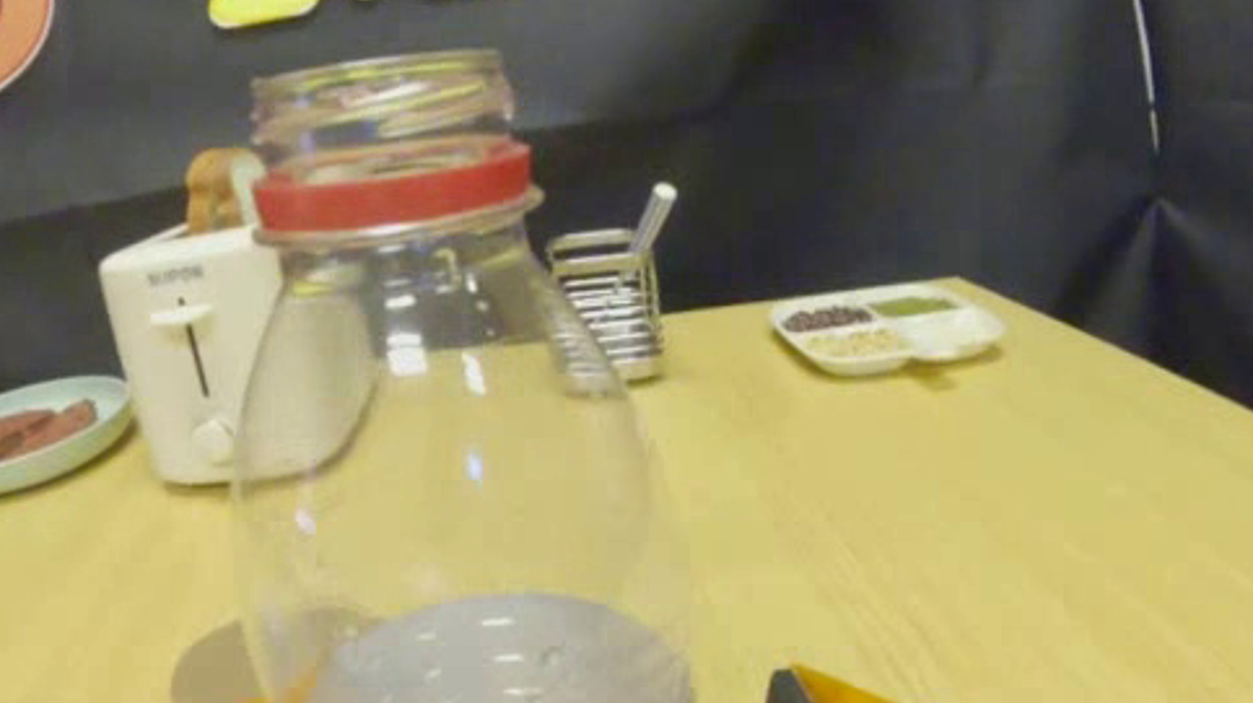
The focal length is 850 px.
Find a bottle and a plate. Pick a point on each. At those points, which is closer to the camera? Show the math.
Bottle: at (460, 571), depth: about 9.4 cm
Plate: at (909, 325), depth: about 57.6 cm
Comparison: 9.4 < 57.6
Closer to the camera: bottle
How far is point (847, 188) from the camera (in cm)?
80.9
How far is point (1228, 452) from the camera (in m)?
0.36
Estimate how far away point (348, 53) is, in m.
0.76
